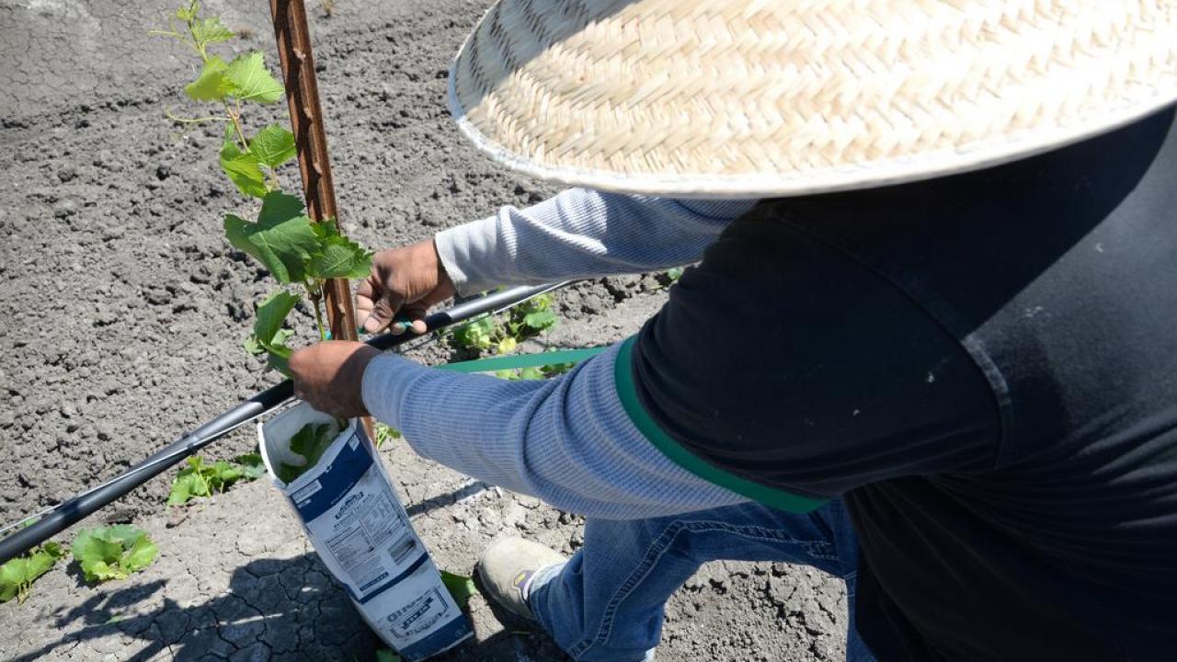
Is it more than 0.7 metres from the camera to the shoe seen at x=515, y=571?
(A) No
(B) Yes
B
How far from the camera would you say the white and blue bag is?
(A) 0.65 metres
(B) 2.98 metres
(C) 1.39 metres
C
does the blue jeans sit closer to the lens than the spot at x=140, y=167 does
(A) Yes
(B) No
A
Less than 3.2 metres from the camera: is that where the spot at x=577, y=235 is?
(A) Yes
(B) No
A
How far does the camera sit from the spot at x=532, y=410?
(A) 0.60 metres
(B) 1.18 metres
B
